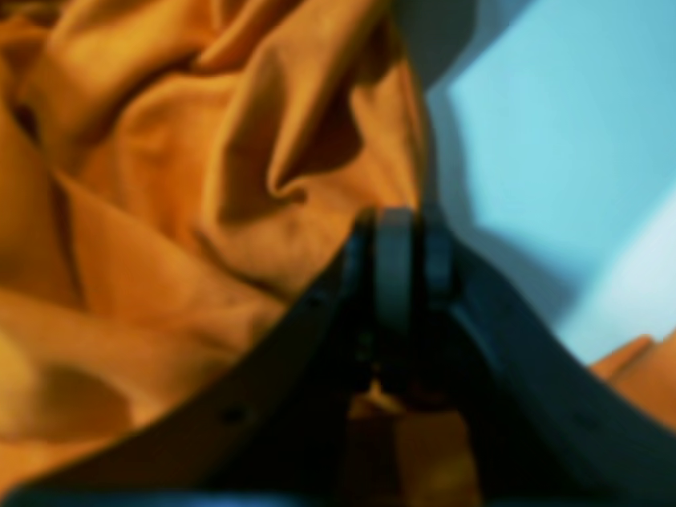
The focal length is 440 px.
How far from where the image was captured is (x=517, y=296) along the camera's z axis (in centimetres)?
7.9

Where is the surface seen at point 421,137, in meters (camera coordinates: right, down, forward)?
(0.023, -0.032, 0.118)

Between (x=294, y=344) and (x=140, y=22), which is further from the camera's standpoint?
(x=140, y=22)

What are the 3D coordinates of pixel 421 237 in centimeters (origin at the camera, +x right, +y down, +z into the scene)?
(1.8, -0.3, 9.5)

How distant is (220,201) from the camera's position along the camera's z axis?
0.12 metres

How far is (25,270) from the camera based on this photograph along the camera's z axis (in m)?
0.14

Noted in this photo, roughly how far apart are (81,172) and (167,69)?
0.04 meters

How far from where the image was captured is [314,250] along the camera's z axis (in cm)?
11.8

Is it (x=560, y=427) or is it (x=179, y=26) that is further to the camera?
(x=179, y=26)

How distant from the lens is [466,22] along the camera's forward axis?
12.1 cm

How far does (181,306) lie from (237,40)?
7.5 cm

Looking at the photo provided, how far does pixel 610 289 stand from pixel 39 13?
187 mm

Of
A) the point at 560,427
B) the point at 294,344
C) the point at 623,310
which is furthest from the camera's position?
the point at 623,310

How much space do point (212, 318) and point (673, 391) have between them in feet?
0.39

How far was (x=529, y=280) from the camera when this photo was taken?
114mm

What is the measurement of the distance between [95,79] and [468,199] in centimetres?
11.2

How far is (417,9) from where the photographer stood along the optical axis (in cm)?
12.5

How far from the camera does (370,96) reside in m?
0.12

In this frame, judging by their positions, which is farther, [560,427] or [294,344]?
[294,344]

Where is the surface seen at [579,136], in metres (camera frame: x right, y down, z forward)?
(0.066, -0.032, 0.113)

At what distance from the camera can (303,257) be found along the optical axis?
0.12 meters

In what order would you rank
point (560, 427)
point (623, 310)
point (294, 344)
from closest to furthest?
1. point (560, 427)
2. point (294, 344)
3. point (623, 310)

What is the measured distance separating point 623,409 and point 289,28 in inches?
4.60
